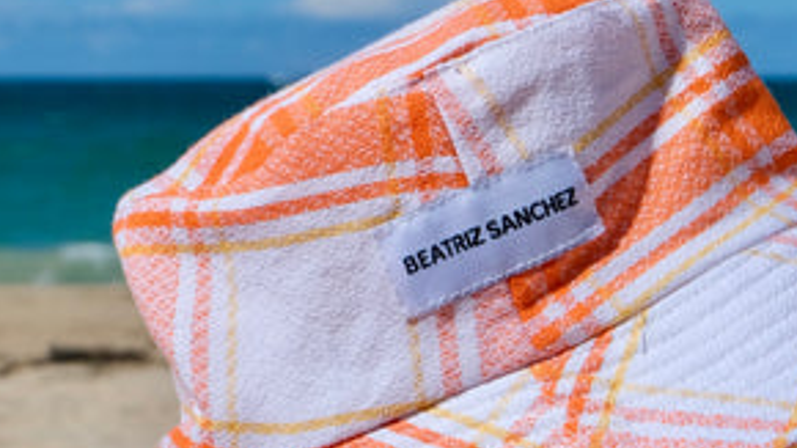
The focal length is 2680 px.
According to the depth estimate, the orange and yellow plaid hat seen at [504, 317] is 78.0 centimetres from the camera.
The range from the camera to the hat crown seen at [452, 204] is 77.9 centimetres.
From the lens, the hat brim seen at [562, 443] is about 75.9 centimetres away.
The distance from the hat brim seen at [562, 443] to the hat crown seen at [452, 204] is 7.8 centimetres.
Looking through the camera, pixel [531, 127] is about 79.1 centimetres away.
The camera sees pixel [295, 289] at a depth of 77.2 centimetres.
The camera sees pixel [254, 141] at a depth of 79.0 centimetres.
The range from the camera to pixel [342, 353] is 77.3 centimetres.
